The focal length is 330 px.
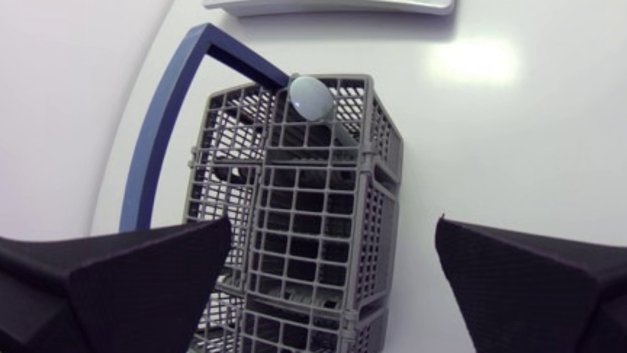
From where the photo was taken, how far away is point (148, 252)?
64 millimetres

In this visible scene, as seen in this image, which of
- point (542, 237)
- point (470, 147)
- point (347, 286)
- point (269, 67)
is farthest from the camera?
point (470, 147)

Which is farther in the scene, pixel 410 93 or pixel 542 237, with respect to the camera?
pixel 410 93

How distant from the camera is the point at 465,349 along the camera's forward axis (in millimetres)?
240

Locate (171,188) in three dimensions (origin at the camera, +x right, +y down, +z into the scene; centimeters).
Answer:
(-20.2, 2.0, 44.1)

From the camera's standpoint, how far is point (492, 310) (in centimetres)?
6.9

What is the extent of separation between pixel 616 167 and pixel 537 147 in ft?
0.284

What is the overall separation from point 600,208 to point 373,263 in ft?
0.694

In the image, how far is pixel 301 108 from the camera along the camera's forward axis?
201 mm

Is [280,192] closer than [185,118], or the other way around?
[280,192]

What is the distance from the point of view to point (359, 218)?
0.616 feet

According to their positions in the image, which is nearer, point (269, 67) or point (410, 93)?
point (269, 67)

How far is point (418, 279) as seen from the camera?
0.901 feet

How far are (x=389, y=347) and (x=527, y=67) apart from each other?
30.2 centimetres

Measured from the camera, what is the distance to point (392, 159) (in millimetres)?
274

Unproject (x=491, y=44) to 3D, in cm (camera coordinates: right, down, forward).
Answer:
(18.5, -13.4, 28.6)

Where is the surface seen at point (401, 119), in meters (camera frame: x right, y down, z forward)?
(0.087, -0.055, 0.315)

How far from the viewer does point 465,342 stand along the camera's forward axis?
24.2 centimetres

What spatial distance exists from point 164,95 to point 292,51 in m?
0.283

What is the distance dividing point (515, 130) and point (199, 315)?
29.2cm

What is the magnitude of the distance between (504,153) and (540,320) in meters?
0.252

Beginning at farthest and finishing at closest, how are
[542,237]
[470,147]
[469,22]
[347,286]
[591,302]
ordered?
[469,22] > [470,147] > [347,286] > [542,237] > [591,302]

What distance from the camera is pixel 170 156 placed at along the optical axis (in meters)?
0.459
